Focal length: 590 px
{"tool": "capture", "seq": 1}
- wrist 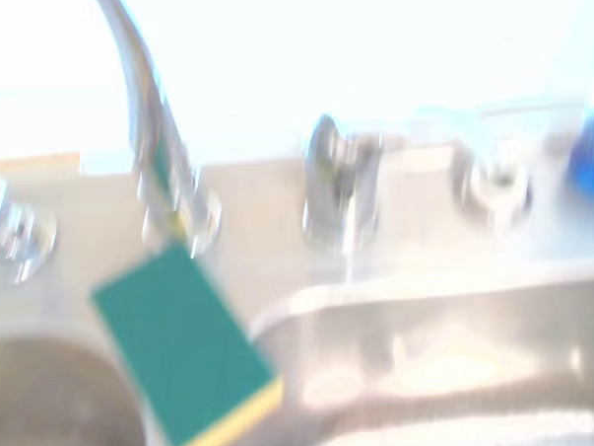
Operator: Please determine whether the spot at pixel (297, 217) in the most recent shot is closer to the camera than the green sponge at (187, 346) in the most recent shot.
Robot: No
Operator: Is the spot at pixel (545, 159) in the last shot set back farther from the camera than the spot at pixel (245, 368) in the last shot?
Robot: Yes
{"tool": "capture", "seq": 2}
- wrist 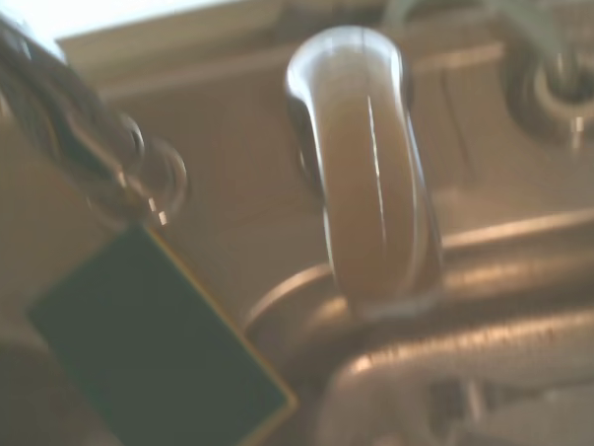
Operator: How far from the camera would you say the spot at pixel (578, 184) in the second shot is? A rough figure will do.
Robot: About 26 centimetres
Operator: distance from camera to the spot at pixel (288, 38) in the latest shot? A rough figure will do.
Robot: About 43 centimetres
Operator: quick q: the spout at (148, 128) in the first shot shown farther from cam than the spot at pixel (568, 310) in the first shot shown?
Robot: No
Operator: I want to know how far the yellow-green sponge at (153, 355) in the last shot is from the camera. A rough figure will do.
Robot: About 23 centimetres
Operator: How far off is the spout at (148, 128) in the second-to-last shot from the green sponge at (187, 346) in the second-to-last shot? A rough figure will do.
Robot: About 11 centimetres
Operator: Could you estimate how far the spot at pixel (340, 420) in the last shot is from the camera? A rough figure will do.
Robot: About 25 centimetres
